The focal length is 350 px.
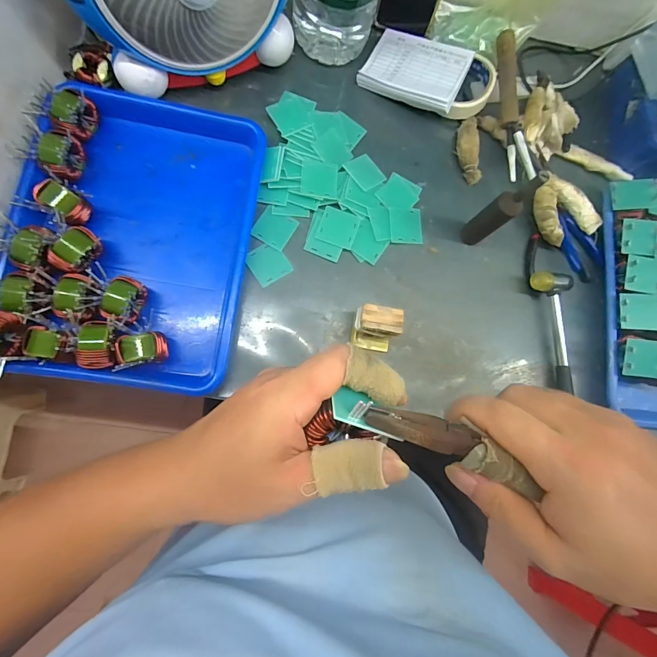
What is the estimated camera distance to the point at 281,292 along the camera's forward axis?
17.19 inches

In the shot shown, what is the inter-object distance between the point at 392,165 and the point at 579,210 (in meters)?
0.258

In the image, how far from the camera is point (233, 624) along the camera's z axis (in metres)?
0.187

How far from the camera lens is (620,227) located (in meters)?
0.465

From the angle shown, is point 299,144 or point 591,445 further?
point 299,144

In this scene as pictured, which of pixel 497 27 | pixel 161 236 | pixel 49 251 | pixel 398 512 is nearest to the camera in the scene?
pixel 398 512

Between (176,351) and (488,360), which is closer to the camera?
(176,351)

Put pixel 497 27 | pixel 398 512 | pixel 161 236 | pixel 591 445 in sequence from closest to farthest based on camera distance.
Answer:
pixel 591 445 → pixel 398 512 → pixel 161 236 → pixel 497 27

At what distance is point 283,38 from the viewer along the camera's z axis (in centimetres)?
44.2

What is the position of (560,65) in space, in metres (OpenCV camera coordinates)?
(0.360, -0.407, 0.550)

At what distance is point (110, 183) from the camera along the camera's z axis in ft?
1.404

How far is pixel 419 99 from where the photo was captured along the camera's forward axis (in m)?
0.471

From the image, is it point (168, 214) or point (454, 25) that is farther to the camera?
point (454, 25)

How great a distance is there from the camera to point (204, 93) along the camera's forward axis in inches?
17.95

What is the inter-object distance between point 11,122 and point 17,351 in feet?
0.794

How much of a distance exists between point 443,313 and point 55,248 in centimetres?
44.4

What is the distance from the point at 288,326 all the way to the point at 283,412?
248 millimetres

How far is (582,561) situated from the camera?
6.92 inches

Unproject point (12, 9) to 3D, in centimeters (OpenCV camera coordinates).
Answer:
(-32.0, -32.4, 35.9)

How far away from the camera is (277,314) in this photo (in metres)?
0.432

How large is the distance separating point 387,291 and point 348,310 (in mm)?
57

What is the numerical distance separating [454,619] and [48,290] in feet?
1.531

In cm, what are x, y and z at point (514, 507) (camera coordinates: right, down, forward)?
(10.2, 9.8, 19.4)
